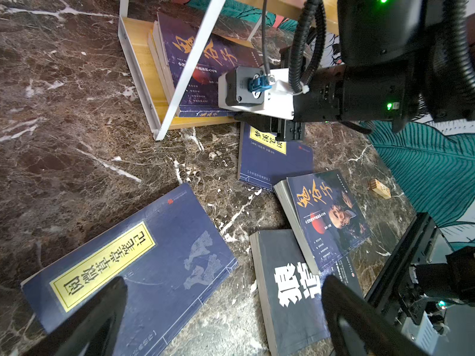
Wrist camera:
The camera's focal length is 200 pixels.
**With respect to the portrait book at (322, 211), what is the relative position of the navy book at (271, 161) along the camera's left/right, up/down and forward/back axes? (in m)**
0.095 m to the left; 0.091 m up; 0.014 m forward

**If the goal is clearance from the purple book at (225, 55), is the correct sideways move for the gripper right or left?**
Left

**To get to the navy book at (271, 161), what vertical direction in the photo does the purple book at (225, 55) need to move in?**
Down

